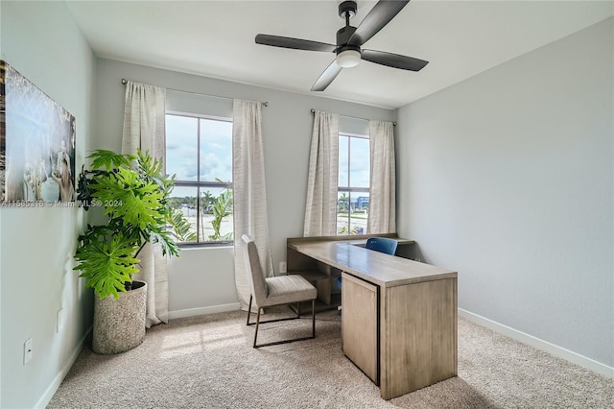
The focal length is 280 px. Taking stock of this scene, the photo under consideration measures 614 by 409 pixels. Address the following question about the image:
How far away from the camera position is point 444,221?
340 cm

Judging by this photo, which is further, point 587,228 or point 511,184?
point 511,184

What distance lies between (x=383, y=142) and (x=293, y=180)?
1.49 metres

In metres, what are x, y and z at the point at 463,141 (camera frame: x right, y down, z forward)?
(1.77, -0.71, 3.17)

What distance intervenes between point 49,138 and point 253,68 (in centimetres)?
187

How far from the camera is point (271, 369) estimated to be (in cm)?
208

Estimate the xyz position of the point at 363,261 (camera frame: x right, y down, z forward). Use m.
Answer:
(0.46, 0.47, 2.28)

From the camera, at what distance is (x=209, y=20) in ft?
7.00

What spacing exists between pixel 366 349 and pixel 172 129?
112 inches

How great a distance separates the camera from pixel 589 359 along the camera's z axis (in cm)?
214

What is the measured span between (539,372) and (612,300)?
0.75 metres

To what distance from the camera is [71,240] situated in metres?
2.05

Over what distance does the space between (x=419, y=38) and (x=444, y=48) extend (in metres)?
0.32

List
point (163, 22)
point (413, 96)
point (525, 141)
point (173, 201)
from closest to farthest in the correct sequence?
1. point (163, 22)
2. point (525, 141)
3. point (173, 201)
4. point (413, 96)

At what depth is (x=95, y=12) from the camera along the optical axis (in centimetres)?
206

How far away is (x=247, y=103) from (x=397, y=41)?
66.8 inches

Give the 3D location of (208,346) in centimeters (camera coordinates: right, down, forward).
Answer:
(-85, 122, 242)

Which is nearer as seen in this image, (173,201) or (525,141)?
(525,141)

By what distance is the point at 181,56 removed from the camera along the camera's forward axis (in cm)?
267

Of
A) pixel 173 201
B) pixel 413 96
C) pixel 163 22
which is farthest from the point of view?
pixel 413 96

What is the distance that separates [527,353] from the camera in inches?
92.7

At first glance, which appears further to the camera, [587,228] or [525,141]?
[525,141]

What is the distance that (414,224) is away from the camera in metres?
3.84
